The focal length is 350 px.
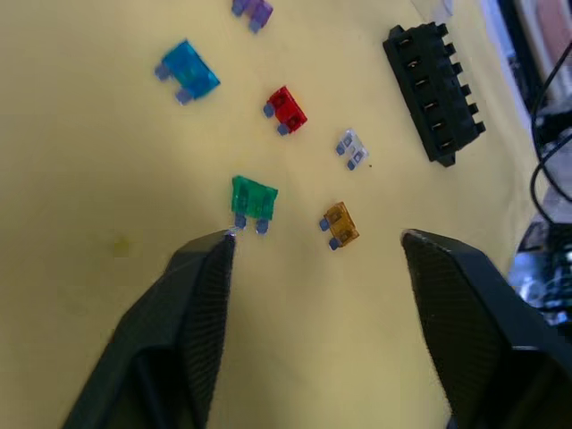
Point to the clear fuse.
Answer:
[352, 147]

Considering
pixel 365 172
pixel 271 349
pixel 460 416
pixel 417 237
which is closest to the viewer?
pixel 460 416

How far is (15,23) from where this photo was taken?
9.8 cm

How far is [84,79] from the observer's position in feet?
0.352

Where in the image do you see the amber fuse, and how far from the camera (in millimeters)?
(341, 222), 160 millimeters

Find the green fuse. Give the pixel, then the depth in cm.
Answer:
(253,197), 12.8 cm

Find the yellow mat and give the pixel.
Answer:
(79, 134)

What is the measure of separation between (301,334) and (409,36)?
0.710 ft

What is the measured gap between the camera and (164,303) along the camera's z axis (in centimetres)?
6.2

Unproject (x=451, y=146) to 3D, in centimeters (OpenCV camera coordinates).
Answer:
(11.7, -4.7, 24.9)

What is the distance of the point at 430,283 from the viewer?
81 mm

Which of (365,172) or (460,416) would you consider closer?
(460,416)

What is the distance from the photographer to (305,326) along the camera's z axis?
0.448 ft

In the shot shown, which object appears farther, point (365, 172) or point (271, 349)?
point (365, 172)

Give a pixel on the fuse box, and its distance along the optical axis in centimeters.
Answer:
(433, 91), 24.4 centimeters

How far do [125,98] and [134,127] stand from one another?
1.0cm

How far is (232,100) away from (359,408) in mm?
136

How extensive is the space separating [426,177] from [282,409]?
18.5 centimetres

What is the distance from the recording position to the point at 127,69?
117 mm

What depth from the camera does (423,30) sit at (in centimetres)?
24.0

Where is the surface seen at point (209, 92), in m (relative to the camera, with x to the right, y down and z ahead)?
(-0.030, -0.046, 0.136)

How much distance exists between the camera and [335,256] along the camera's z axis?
0.161 metres
